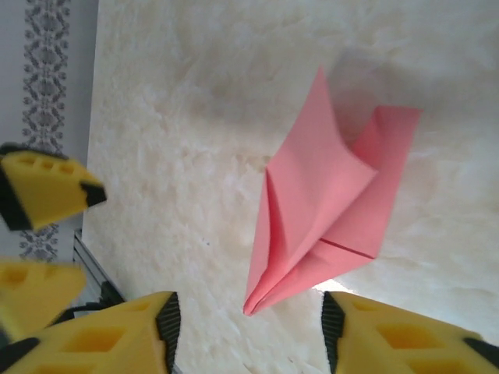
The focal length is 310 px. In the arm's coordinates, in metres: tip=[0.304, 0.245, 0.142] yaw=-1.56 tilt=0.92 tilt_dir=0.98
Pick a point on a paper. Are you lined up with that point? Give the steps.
Paper: at (331, 202)
Where the gripper would land, going straight down: (411, 251)
Offset right in the picture ≈ -0.024 m
Offset up in the picture ≈ 0.029 m
Picture right, in the arm's axes = (cos(yaw), sin(yaw)) = (cos(-1.56), sin(-1.56)) = (0.011, -1.000)
Picture up, in the arm's axes = (-sin(yaw), cos(yaw)) = (1.000, 0.011)
Move = offset right × picture right + offset up × picture up = -0.024 × (0.011, -1.000) + 0.029 × (1.000, 0.011) = (0.029, 0.024) m
Goal = tip + move = (0.304, 0.245) + (0.029, 0.024) = (0.333, 0.269) m
Distance to move = √(0.029² + 0.024²) = 0.038 m
Lined up (within 0.02 m)? 0.038 ≥ 0.02, so no
